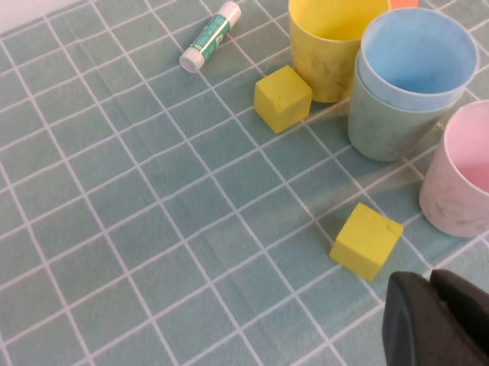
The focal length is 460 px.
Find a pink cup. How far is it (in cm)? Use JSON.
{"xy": [466, 184], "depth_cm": 28.8}
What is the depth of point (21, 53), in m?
0.45
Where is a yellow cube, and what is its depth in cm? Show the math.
Pixel: (365, 241)
Edges: (349, 268), (382, 215)
Apparent span = sqrt((382 - 349)**2 + (268 - 215)**2) = 62 px
Physical span ~ 4.6 cm
Depth = focal length * physical span / apparent span = 460 * 4.6 / 62 = 34.1 cm
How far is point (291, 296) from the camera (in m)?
0.34
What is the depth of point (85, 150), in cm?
39.7
